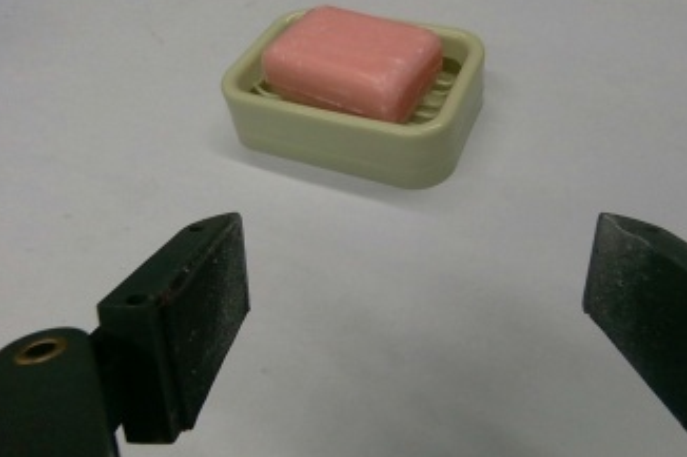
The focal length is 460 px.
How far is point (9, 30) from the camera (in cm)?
35.3
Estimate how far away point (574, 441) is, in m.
0.149
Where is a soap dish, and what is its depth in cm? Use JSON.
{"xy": [403, 154], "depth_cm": 20.3}
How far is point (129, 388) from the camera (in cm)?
6.7
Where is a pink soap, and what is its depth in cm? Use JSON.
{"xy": [352, 62], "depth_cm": 20.9}
